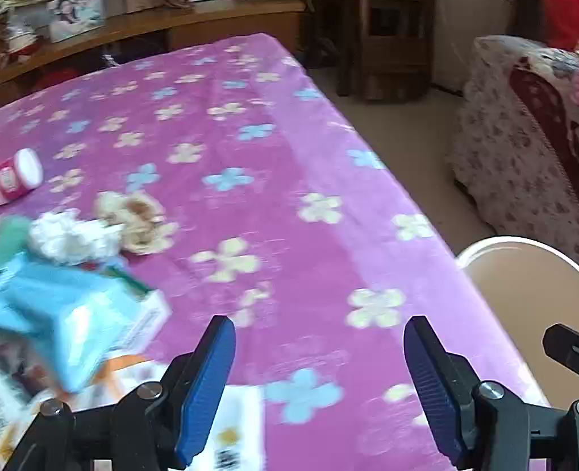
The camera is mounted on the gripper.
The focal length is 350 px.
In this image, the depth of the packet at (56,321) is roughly 157 millimeters.
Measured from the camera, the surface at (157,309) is 222 millimeters away.
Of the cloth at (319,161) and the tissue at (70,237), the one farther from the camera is the cloth.
